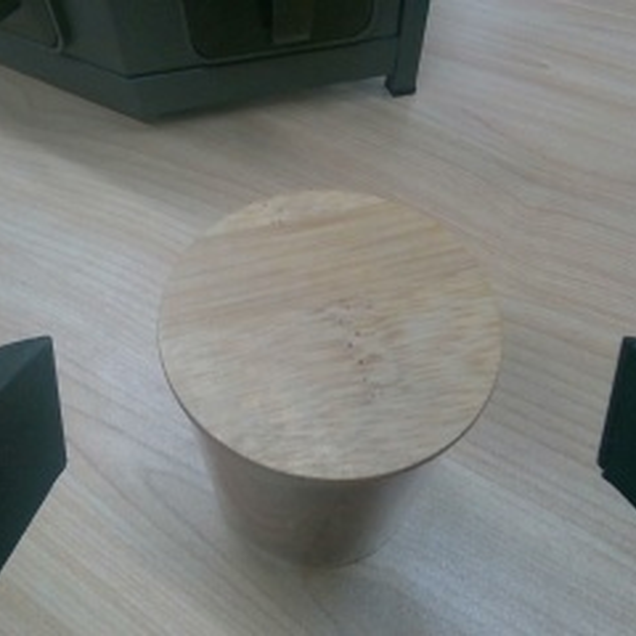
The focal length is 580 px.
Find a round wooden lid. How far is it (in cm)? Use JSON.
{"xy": [329, 316], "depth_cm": 11.0}
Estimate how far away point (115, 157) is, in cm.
26.6
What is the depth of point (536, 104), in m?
0.279
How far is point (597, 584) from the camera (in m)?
0.159
